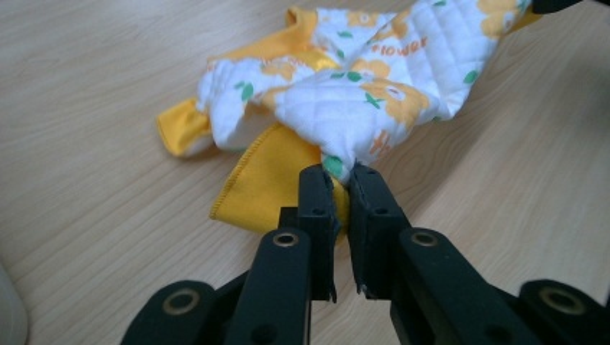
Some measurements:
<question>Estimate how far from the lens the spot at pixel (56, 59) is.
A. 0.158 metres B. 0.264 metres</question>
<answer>B</answer>
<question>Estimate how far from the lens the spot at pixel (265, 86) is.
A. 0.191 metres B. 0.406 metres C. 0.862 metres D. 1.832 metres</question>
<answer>A</answer>
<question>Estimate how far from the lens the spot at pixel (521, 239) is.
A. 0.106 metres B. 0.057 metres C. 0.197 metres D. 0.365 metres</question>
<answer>C</answer>
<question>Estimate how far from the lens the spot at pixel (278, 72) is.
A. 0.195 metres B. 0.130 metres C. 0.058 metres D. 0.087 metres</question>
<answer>A</answer>
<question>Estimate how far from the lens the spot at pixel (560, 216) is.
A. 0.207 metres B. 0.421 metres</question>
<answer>A</answer>
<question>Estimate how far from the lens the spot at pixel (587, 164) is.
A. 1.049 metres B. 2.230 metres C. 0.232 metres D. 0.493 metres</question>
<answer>C</answer>
